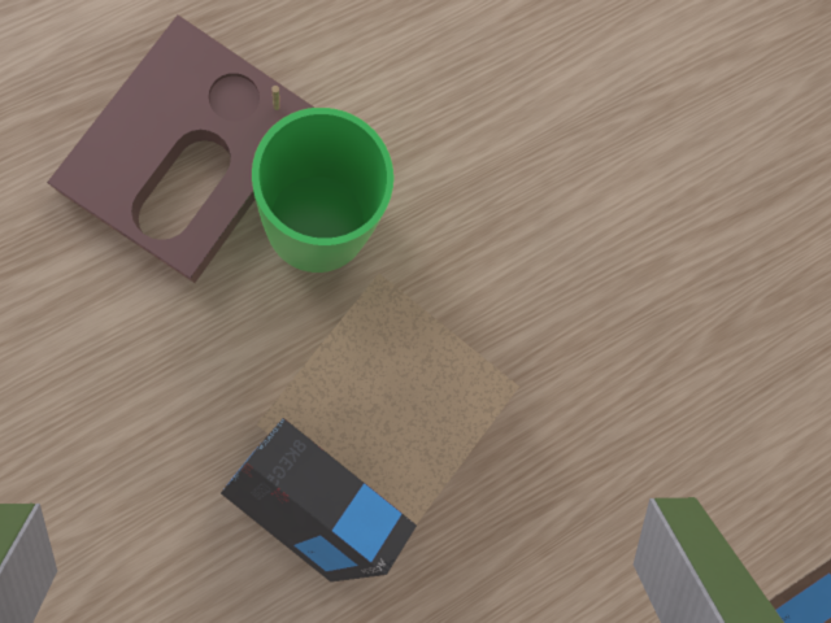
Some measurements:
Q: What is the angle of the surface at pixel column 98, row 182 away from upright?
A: Approx. 90 degrees.
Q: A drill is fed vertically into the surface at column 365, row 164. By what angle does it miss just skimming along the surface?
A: Approx. 1 degree.
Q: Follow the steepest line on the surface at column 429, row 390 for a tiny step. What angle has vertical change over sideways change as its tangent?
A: Approx. 0 degrees.
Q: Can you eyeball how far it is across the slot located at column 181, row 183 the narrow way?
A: Approx. 34 millimetres.
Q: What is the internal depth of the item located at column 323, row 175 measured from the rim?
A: Approx. 90 millimetres.
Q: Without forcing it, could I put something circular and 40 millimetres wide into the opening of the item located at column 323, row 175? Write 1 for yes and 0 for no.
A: 1
